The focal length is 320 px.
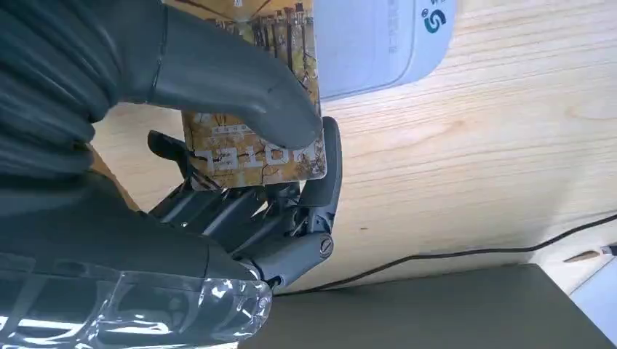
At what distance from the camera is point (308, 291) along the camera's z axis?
0.380 m

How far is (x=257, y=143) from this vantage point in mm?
122

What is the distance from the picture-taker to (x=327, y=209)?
5.34 inches

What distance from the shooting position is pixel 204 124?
119 millimetres

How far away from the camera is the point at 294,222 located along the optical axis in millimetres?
133

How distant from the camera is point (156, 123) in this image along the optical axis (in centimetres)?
21.7

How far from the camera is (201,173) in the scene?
0.404 feet

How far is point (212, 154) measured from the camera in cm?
12.2

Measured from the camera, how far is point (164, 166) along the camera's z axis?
0.805 ft
